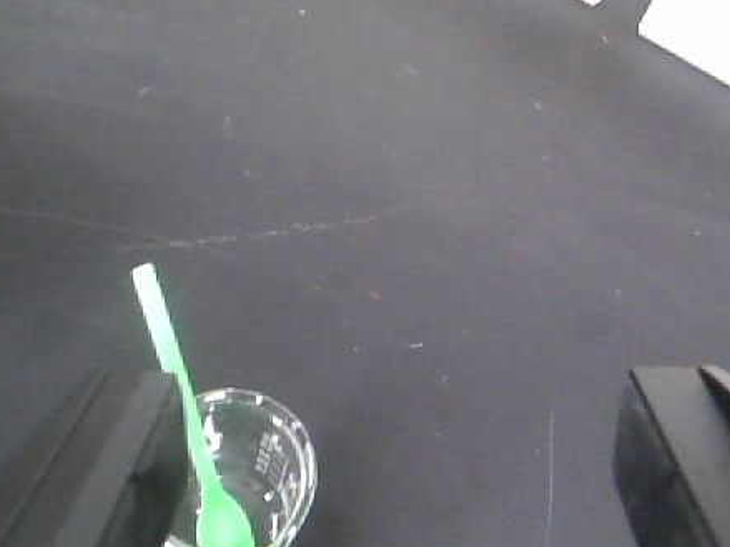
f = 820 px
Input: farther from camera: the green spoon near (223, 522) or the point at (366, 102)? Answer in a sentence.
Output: Between the green spoon near (223, 522) and the point at (366, 102), the one lying at greater depth is the point at (366, 102).
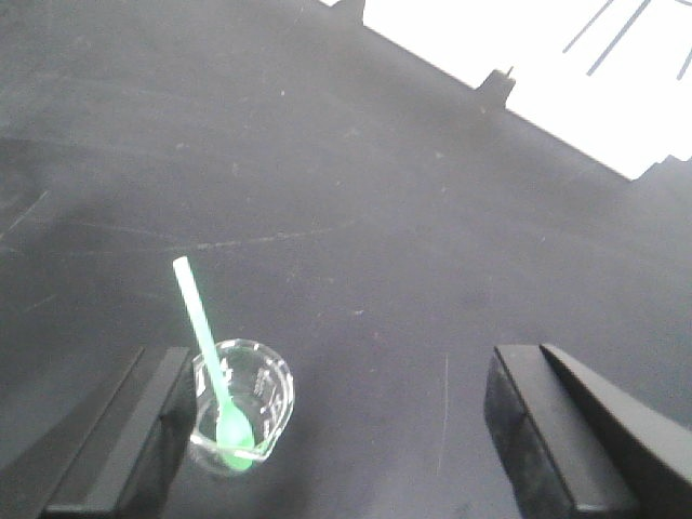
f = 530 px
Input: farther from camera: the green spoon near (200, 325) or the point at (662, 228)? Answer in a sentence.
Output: Between the green spoon near (200, 325) and the point at (662, 228), the one lying at greater depth is the point at (662, 228).
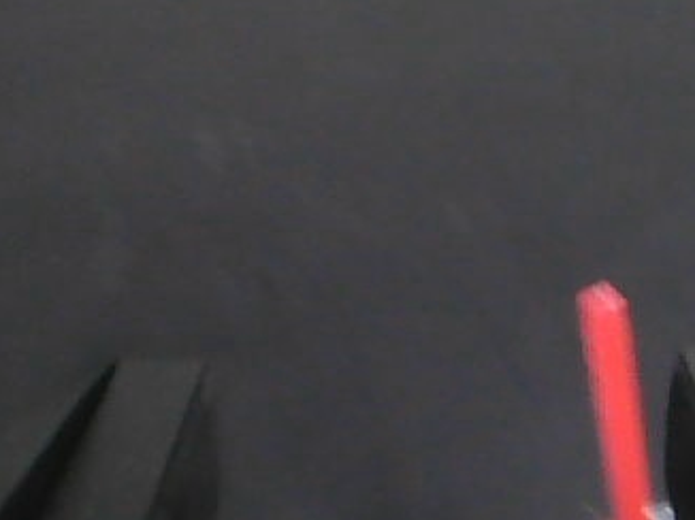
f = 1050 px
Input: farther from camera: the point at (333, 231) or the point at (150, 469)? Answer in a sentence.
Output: Between the point at (333, 231) and the point at (150, 469), the one lying at greater depth is the point at (333, 231).
